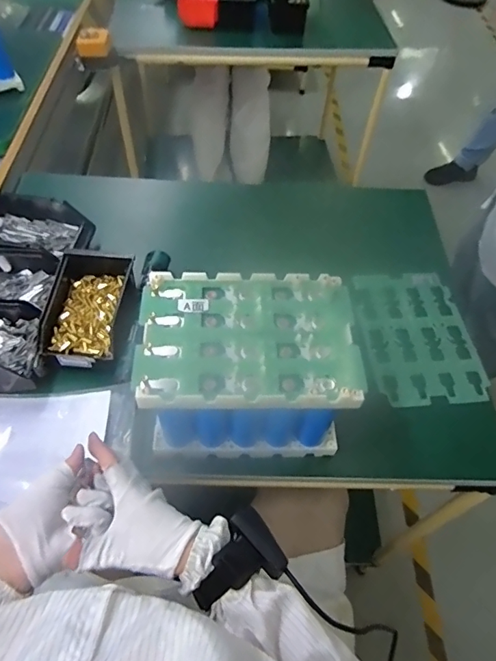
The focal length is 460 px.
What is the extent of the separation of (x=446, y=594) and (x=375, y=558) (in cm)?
63.8

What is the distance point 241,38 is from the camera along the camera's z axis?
1.325 m

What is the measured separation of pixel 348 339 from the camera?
1.739ft

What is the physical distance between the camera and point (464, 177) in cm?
212.4

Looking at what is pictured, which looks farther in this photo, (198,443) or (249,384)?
(198,443)

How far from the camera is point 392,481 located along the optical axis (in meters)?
0.590

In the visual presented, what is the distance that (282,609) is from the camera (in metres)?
0.367

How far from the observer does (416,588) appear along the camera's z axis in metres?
1.095

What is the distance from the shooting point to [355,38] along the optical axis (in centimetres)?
158.4

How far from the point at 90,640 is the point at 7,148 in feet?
2.885

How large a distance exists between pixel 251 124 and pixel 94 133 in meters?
0.549

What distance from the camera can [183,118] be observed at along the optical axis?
2028 mm

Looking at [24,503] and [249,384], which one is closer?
[24,503]

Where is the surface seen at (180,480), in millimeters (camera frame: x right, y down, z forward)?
(-86, 193, 572)

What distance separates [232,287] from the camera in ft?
1.857

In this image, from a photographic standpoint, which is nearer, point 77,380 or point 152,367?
point 152,367

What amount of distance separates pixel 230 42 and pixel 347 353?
1182 mm

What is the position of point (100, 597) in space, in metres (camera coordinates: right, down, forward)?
(-0.111, 0.201, 0.330)

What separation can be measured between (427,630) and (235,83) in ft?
5.968

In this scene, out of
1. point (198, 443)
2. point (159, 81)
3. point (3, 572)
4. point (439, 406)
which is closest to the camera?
point (3, 572)

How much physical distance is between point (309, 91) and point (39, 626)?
2.661 metres

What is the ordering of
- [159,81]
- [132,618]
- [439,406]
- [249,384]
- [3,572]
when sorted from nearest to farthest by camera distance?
[132,618] → [3,572] → [249,384] → [439,406] → [159,81]

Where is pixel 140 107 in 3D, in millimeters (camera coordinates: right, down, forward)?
(-457, -940, 1994)
